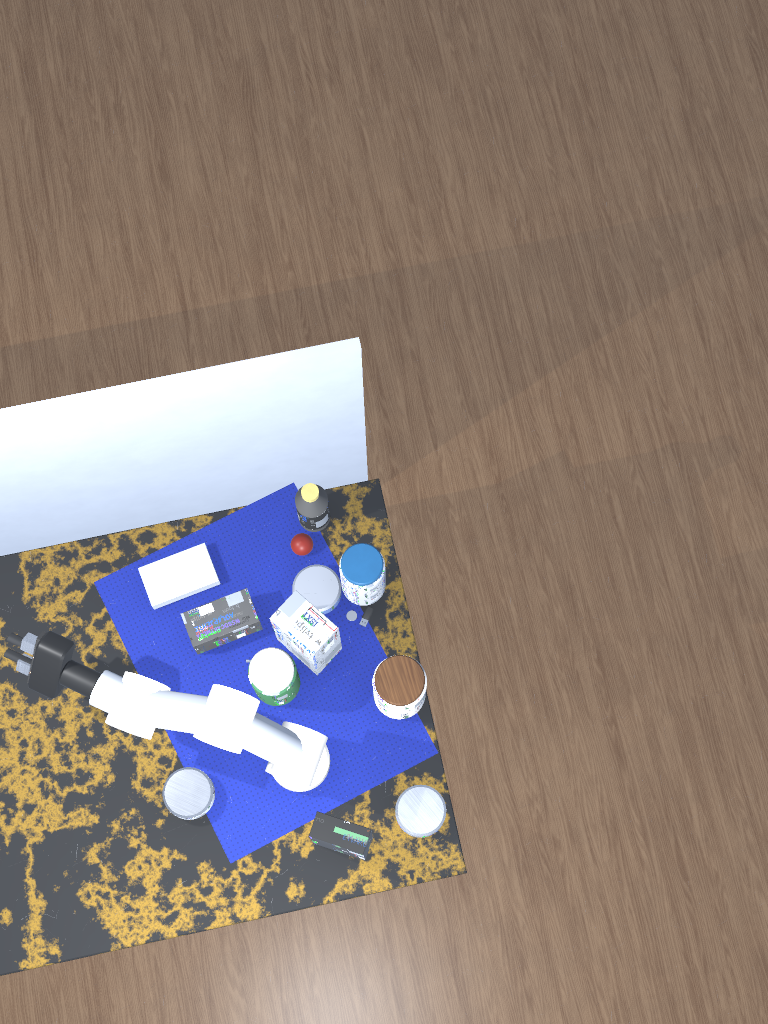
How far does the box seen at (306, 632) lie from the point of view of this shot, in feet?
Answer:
8.1 feet.
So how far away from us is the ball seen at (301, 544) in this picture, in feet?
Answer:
8.7 feet.
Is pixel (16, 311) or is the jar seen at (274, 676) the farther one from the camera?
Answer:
Pixel (16, 311).
